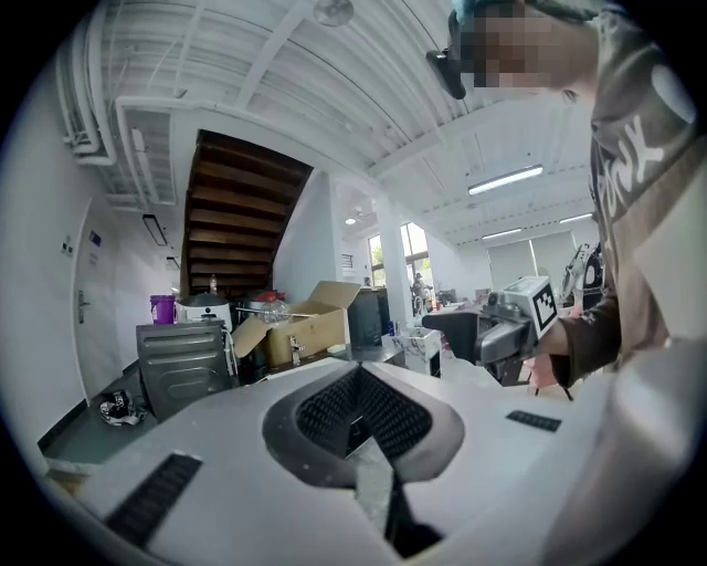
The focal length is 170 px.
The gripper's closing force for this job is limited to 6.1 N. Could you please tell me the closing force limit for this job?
The closing force limit is 6.1 N.
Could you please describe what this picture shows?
A wide, fisheye view past a gripper's dark textured jaws shows a white-walled room with a wooden staircase, an open cardboard box, and a person on the right holding a device with a black-and-white marker on it.
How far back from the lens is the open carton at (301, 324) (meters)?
1.03
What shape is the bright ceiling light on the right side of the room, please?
It is a long, narrow rectangle.
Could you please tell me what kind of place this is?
An indoor workshop or lab-like room.
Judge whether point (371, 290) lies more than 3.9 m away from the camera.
No.
